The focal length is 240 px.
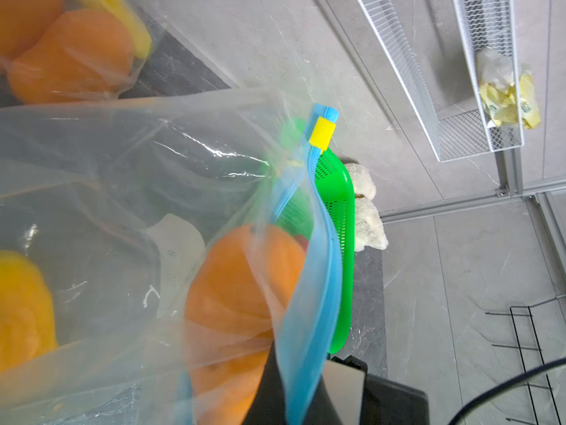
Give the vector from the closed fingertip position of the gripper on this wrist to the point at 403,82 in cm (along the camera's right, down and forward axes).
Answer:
(17.1, -22.3, 23.4)

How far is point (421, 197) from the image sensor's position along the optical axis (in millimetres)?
835

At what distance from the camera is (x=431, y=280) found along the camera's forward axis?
0.806m

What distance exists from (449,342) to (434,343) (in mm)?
42

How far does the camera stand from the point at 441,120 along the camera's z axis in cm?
49.8

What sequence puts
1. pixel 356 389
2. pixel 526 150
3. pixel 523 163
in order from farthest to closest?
1. pixel 523 163
2. pixel 526 150
3. pixel 356 389

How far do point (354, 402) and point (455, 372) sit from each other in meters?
0.860

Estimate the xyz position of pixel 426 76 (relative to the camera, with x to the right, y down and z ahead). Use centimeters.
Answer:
(28.0, -24.8, 44.3)

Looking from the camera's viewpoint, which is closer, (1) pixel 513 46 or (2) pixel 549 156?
(1) pixel 513 46

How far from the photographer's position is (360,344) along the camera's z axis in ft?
2.159

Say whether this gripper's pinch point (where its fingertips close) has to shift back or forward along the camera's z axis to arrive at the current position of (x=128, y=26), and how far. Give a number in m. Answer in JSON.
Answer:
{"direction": "forward", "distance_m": 0.195}

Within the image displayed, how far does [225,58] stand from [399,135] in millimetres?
439

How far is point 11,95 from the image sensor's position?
247mm

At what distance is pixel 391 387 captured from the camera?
87mm

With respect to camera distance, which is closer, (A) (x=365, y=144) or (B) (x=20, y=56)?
(B) (x=20, y=56)

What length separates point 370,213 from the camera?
0.607 metres

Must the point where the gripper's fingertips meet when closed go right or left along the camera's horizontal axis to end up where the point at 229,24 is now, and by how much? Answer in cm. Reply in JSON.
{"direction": "left", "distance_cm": 9.7}

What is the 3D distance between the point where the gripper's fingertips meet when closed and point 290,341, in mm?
18

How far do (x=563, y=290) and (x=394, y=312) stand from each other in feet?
1.432

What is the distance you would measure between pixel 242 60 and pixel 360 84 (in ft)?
0.797

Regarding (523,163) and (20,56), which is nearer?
(20,56)

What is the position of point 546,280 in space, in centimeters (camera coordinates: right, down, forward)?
(71.4, 17.2, 62.2)

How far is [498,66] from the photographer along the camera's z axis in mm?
319

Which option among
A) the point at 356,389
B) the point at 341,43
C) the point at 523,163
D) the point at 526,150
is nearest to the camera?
the point at 356,389

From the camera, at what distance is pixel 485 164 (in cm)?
63.9

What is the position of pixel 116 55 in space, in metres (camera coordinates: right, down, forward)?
(-0.179, -0.158, 0.256)

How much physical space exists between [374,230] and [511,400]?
0.541 meters
